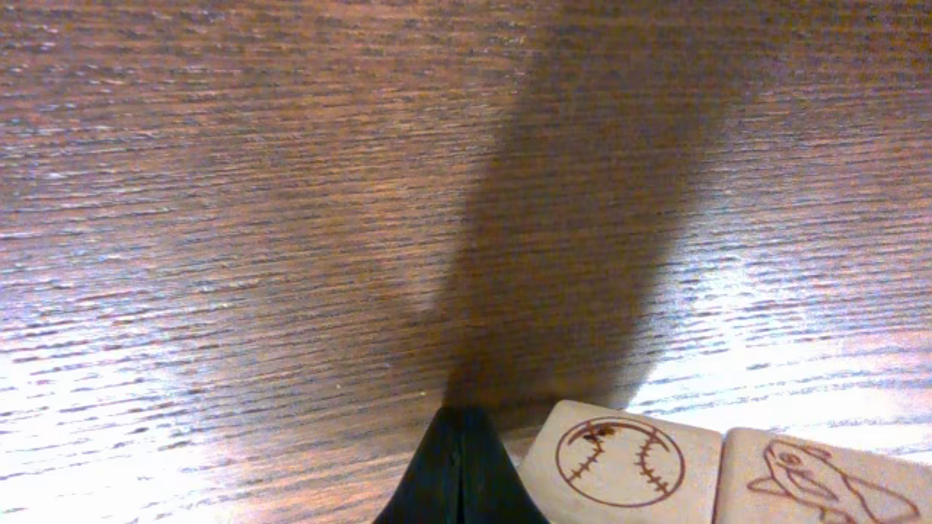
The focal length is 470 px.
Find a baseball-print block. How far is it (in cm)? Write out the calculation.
Location: (619, 466)
Endpoints: (528, 457), (715, 484)
Span in the image = √((715 − 528)² + (484 − 457)²) = 189 px
True span ≈ 3.0 cm
Depth = focal length × true span / span in the image = 470 × 3.0 / 189 = 7.5 cm
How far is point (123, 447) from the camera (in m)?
0.087
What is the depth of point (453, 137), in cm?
7.9
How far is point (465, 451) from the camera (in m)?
0.073
